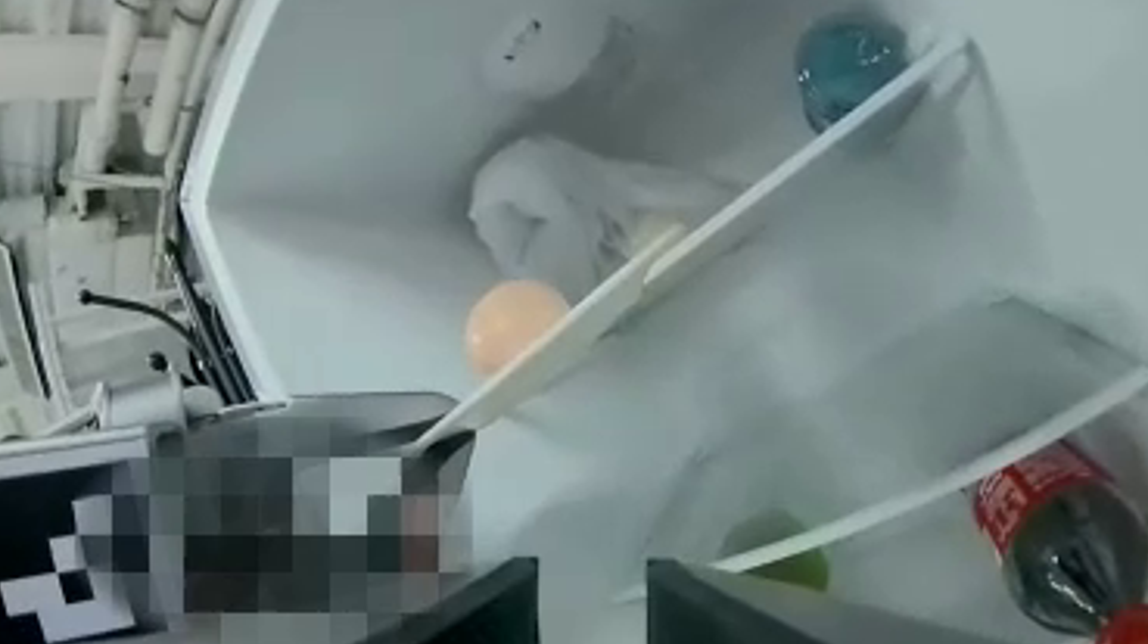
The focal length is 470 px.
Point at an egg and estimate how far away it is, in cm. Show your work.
Pixel: (521, 322)
Endpoints: (467, 363), (546, 284)
Size in pixels = √((546 - 467)² + (363 - 284)²) = 112 px
True size ≈ 4.7 cm
Depth = focal length · true size / size in pixels = 470 · 4.7 / 112 = 19.7 cm
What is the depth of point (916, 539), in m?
0.442
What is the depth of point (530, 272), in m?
0.447
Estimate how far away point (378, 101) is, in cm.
29.8
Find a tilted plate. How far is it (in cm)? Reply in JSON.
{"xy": [916, 440], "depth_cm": 45.7}
